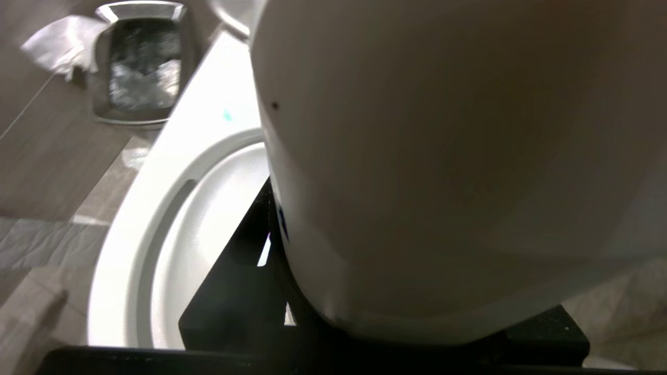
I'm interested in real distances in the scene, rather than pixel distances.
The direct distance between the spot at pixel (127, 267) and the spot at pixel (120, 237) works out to 3.9 centimeters.
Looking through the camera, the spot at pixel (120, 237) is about 40.6 centimeters away.
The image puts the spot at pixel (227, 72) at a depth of 43.6 centimeters.
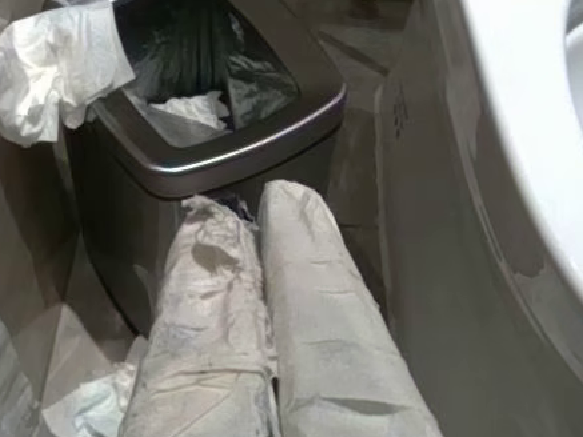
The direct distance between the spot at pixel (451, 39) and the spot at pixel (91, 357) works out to 47.0 centimeters.
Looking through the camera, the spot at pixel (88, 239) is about 75.2 centimeters away.
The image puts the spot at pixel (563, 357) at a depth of 44.9 centimeters.
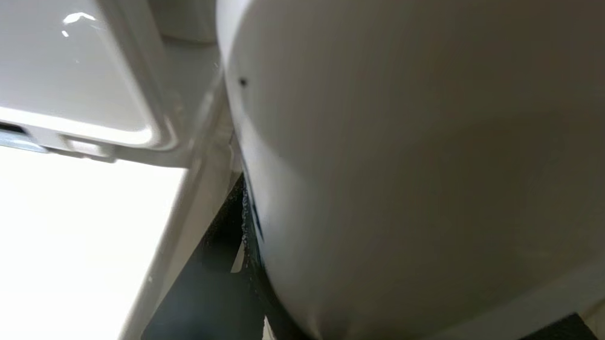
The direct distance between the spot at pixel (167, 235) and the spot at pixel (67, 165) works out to 7.7 centimeters.
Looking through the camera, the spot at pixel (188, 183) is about 26.8 centimeters away.
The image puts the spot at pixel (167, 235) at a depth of 25.4 centimeters.
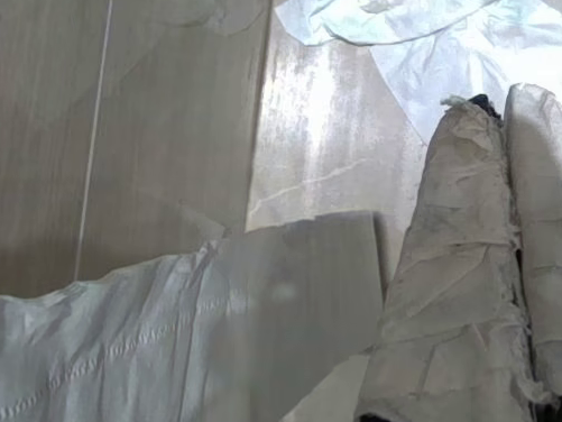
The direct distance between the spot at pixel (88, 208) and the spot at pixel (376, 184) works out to 28.3 centimeters.
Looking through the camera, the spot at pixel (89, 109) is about 37.1 centimeters away.
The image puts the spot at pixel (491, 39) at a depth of 59.1 centimeters.
